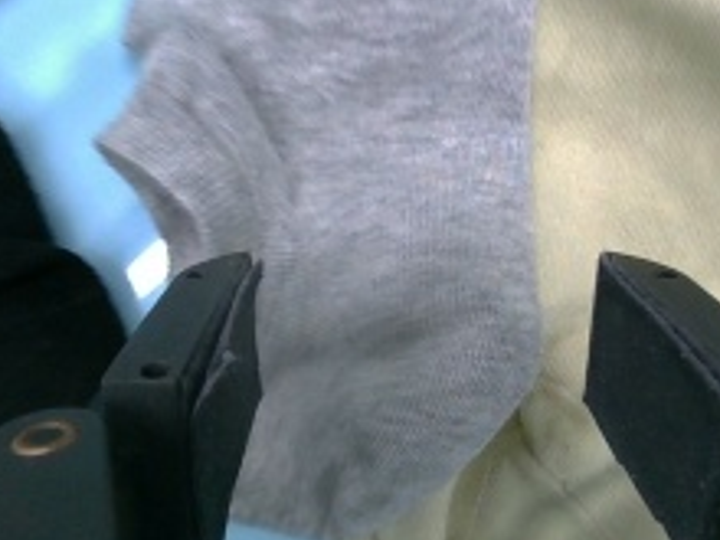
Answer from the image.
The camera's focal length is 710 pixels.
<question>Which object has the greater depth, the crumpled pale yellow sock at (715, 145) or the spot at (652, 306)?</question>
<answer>the crumpled pale yellow sock at (715, 145)</answer>
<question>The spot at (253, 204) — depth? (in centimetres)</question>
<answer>Estimated at 11.8 cm.</answer>
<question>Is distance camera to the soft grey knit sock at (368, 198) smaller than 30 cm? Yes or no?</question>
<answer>yes</answer>
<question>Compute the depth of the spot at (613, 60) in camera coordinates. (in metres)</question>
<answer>0.134 m.</answer>
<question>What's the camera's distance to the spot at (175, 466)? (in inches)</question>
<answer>The depth is 2.8 in.</answer>
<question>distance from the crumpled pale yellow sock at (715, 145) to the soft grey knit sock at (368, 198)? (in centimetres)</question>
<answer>Close to 6.6 cm.</answer>
